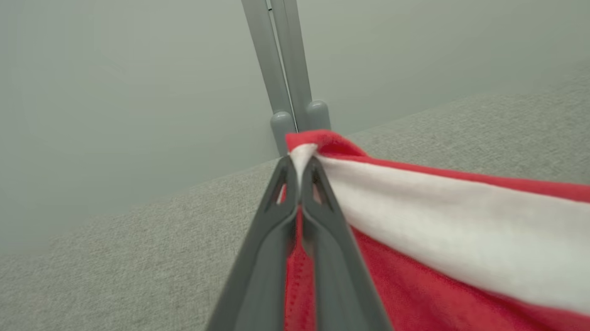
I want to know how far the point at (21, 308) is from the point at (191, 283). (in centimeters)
10.4 cm
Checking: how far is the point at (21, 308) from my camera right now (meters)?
Maybe 0.169 m.
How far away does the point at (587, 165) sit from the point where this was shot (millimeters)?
177 mm from the camera.
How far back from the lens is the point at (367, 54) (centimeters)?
Approximately 49.1 cm.
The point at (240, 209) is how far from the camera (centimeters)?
The depth is 20.2 cm.
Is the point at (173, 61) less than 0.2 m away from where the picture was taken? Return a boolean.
false
